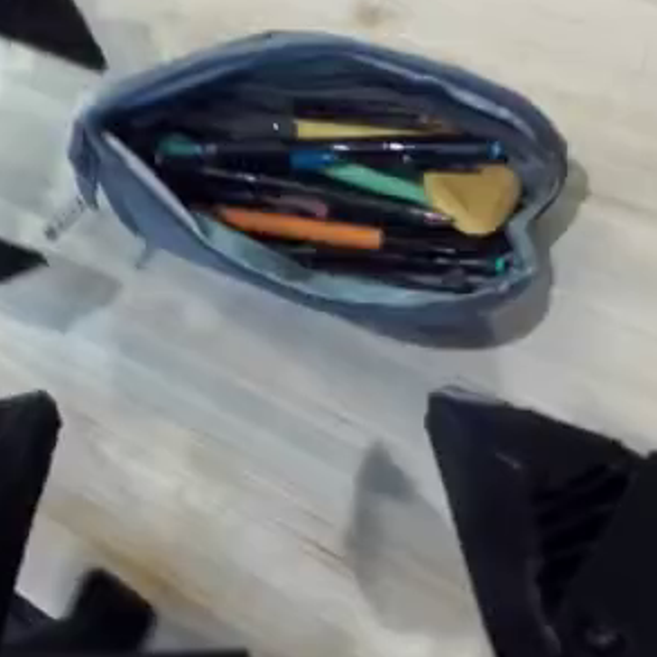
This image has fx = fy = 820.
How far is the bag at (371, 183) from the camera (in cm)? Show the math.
Real size ≈ 19.2 cm
Edge pixels: (101, 96), (530, 234)
Size in the image = √((530 - 101)² + (234 - 96)²) = 451 px
Depth = focal length × real size / size in the image = 820 × 19.2 / 451 = 34.9 cm
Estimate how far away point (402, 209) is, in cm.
35.6
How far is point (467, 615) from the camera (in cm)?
36.9
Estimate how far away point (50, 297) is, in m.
0.481
